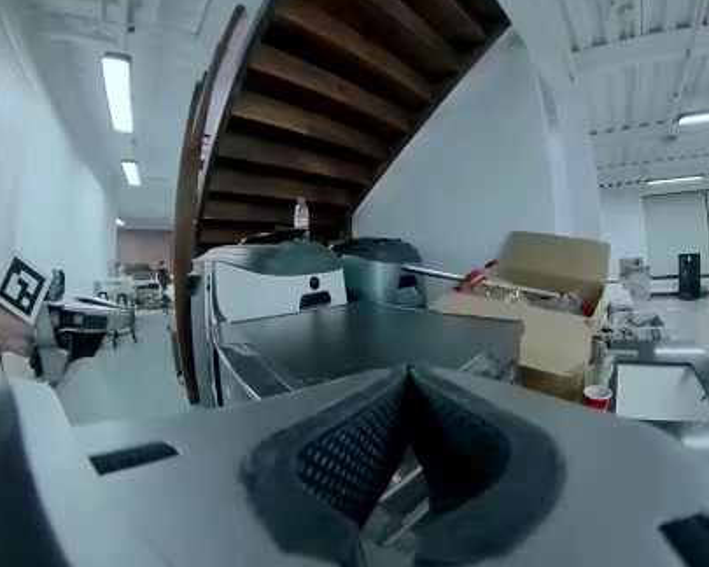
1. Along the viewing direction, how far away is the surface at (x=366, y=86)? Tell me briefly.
Roughly 1.33 metres.
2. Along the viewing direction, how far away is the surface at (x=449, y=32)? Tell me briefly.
Roughly 1.05 metres.
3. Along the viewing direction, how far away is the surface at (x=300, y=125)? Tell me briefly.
Roughly 1.38 metres.
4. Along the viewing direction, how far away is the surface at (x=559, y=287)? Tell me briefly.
Roughly 1.05 metres.
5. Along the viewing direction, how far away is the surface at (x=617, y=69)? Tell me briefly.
Roughly 0.90 metres.
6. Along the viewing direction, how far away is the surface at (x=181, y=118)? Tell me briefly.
Roughly 1.98 metres.
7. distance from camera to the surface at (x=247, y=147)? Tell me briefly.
It's about 1.42 metres away.
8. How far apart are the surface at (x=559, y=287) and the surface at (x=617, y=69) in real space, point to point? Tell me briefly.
Just about 1.79 metres.
